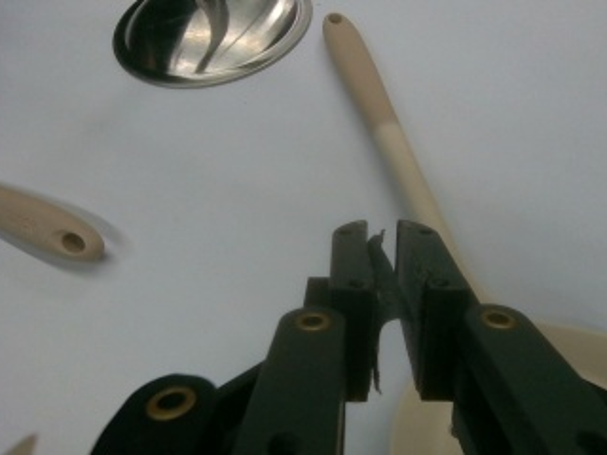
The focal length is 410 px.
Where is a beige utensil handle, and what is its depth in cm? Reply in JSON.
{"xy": [14, 213], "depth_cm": 21.5}
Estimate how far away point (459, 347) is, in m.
0.07
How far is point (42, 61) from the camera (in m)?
0.29
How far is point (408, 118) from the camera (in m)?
0.25
